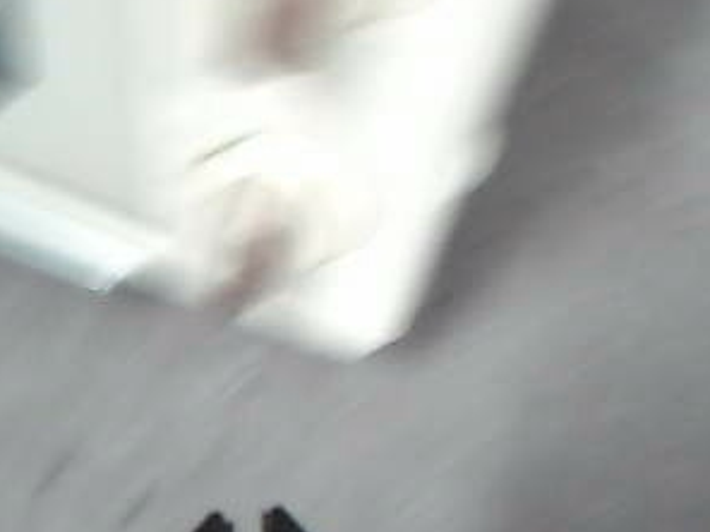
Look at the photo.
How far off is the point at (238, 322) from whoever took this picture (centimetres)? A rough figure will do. 31
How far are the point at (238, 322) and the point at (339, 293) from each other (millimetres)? 63
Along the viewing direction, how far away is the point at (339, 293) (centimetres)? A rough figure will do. 25
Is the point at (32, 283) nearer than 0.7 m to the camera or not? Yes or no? Yes
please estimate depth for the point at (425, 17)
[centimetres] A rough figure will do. 18
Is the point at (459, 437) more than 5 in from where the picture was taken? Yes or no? Yes
